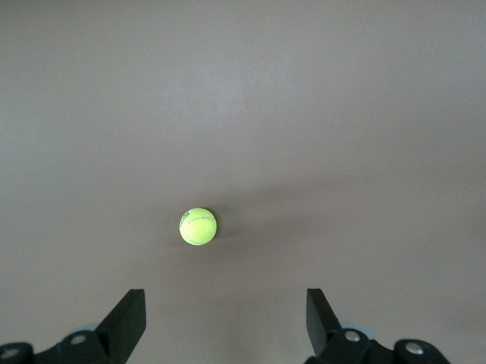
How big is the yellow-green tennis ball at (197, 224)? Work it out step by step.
Actual size ≈ 6.5 cm
Edge pixels: (197, 208), (197, 245)
Apparent size = 245 - 208 = 37 px
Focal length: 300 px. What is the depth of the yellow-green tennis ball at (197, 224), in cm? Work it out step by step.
Depth = focal length × actual size / apparent size = 300 × 6.5 / 37 = 52.7 cm
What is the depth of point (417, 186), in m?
0.56
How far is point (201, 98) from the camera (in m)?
0.52
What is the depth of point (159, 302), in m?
0.60
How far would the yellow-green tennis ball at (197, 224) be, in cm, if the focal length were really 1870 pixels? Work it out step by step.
Depth = focal length × actual size / apparent size = 1870 × 6.5 / 37 = 328.5 cm
